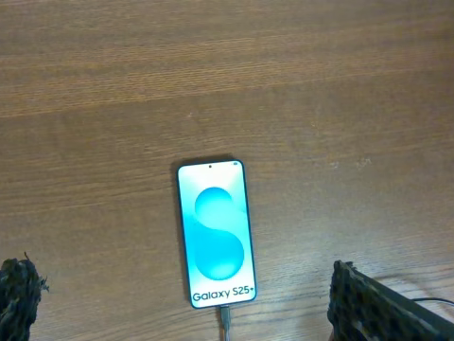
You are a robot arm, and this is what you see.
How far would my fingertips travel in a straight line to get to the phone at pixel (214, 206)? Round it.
Approx. 25 cm.
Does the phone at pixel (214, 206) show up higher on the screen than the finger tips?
Yes.
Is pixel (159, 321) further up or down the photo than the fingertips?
Down.
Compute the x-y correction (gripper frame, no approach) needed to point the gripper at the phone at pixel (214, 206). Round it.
Right by 3 cm, down by 11 cm.
